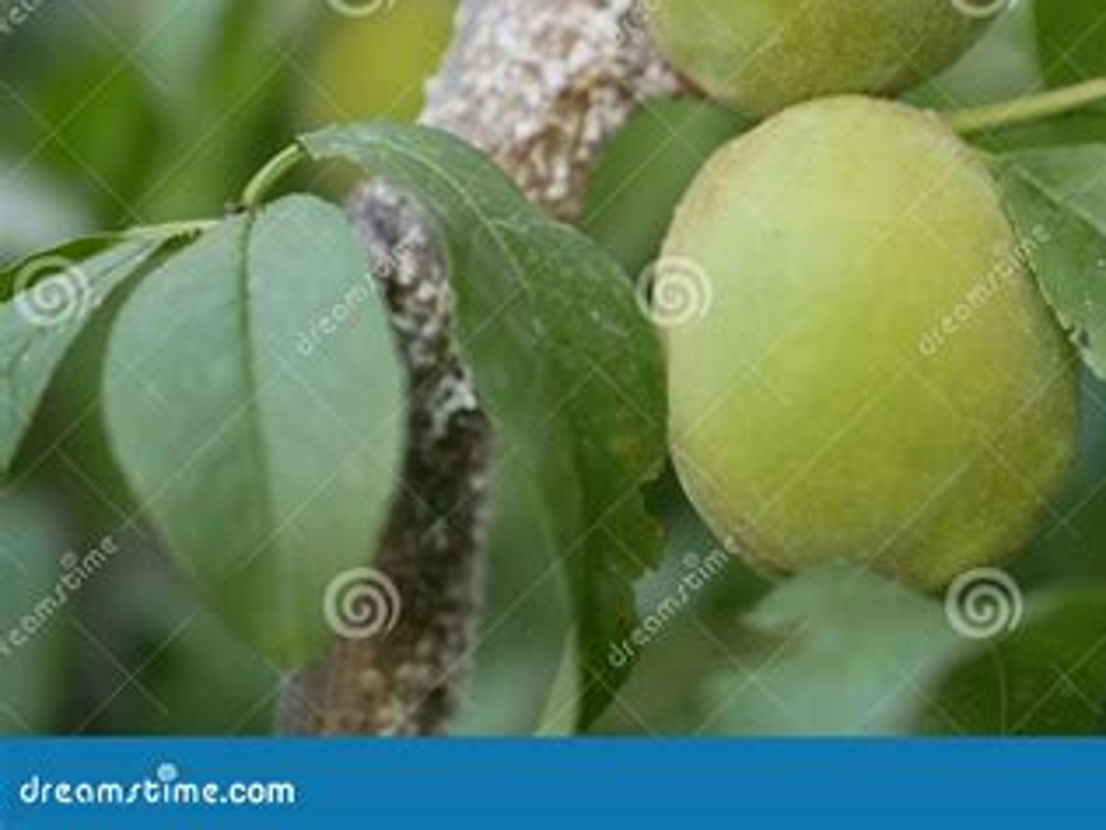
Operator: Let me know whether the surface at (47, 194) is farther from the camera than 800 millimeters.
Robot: No
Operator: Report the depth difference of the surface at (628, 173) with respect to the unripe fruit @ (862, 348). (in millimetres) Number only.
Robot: 140
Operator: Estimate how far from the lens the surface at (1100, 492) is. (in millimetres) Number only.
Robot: 499
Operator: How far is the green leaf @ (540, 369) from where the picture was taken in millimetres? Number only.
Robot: 357
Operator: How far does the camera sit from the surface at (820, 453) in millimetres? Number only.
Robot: 376
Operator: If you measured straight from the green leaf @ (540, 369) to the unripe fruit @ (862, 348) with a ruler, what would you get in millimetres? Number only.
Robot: 36
